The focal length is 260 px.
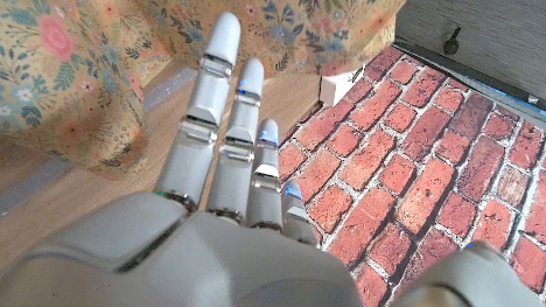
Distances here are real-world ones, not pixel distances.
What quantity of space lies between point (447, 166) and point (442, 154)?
29mm

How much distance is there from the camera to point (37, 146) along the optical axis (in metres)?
0.191

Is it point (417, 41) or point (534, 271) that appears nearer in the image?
point (534, 271)

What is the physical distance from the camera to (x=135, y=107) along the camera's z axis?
0.745 ft

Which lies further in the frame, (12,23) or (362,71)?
(362,71)

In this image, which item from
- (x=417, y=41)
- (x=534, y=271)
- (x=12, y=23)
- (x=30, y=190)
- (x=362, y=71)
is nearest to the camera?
(x=12, y=23)

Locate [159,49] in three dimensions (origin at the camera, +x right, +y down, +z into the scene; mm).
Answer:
(-118, -100, 291)

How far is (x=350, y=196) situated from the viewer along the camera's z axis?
531 millimetres

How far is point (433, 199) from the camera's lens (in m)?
0.513

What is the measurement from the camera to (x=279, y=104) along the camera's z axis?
537 millimetres

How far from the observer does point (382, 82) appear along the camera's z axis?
2.339 ft

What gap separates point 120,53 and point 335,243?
1.372ft

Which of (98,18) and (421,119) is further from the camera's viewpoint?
(421,119)

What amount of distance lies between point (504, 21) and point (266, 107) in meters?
1.574

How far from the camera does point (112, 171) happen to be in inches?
9.03

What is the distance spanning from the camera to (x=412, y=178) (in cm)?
54.3

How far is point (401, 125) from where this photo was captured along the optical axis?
2.048ft

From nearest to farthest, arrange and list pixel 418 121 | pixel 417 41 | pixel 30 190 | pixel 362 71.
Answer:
pixel 30 190, pixel 418 121, pixel 362 71, pixel 417 41

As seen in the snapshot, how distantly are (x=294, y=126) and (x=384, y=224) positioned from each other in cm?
29.5

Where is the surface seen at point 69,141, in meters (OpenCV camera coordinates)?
(-0.141, -0.007, 0.194)

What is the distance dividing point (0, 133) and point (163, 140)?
19.1 cm

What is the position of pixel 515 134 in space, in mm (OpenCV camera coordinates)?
(594, -42, 592)

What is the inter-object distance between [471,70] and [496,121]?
3.987 ft
